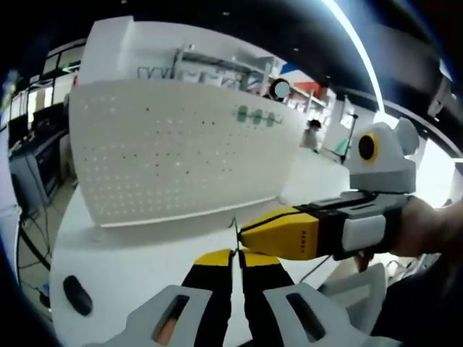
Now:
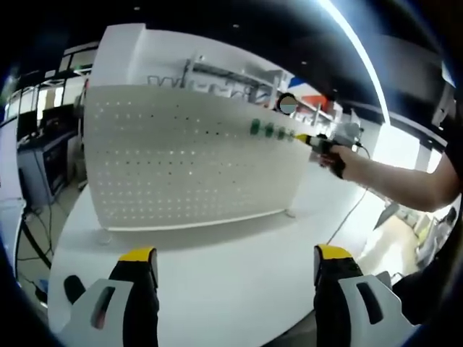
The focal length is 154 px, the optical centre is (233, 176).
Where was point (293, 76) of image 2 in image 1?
[285, 62]
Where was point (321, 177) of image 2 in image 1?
[314, 163]
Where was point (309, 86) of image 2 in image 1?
[302, 73]
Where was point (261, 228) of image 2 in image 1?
[253, 216]
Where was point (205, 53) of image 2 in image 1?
[195, 42]
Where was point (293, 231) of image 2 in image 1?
hidden
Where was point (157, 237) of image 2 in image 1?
[148, 230]
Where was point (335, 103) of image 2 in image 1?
[328, 90]
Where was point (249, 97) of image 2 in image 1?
[241, 84]
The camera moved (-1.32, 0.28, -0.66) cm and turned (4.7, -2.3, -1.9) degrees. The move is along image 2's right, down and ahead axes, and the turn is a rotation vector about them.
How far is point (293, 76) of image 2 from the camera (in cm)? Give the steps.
Same point in image 1: (285, 62)
Lens distortion: too large to triangulate
Depth ≈ 306.4 cm
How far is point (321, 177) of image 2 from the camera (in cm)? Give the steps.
Same point in image 1: (314, 163)
Lens distortion: too large to triangulate
Depth ≈ 130.7 cm
